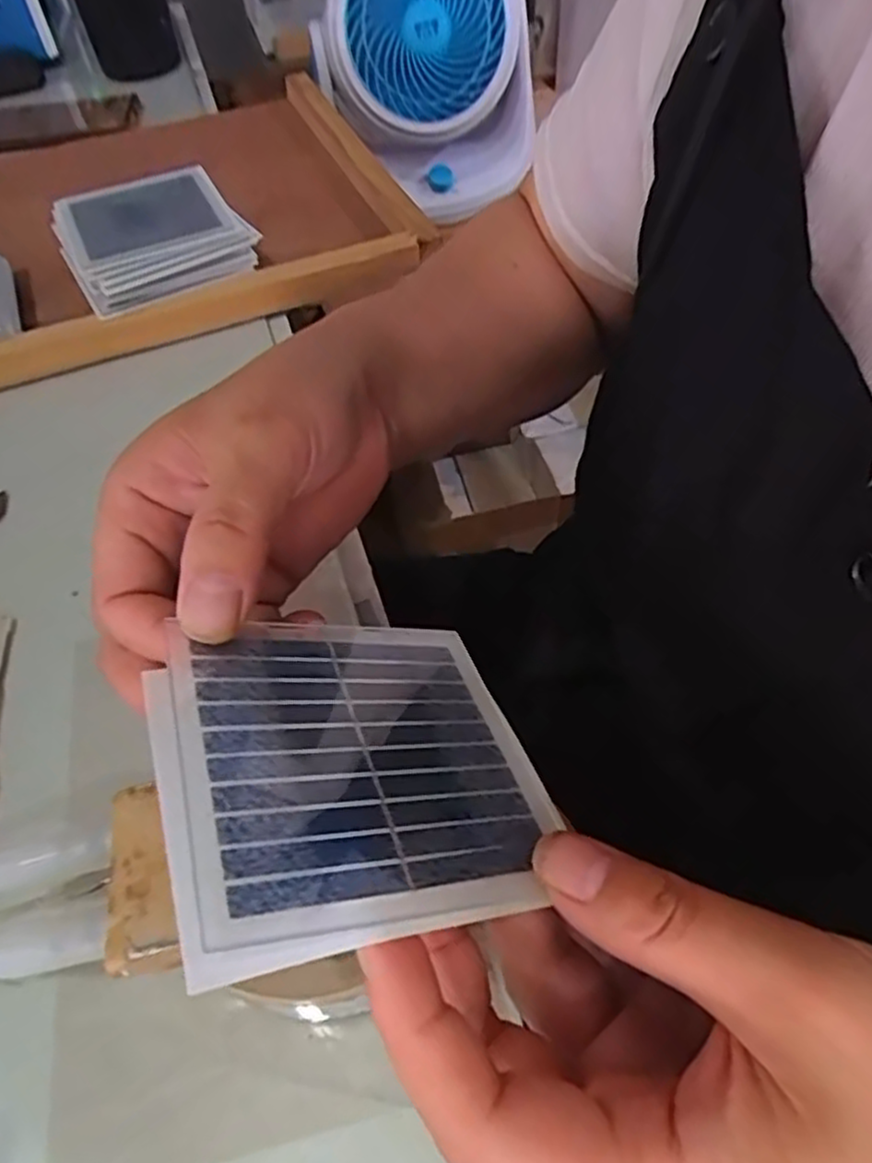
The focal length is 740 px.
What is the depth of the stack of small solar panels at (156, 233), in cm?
45.2
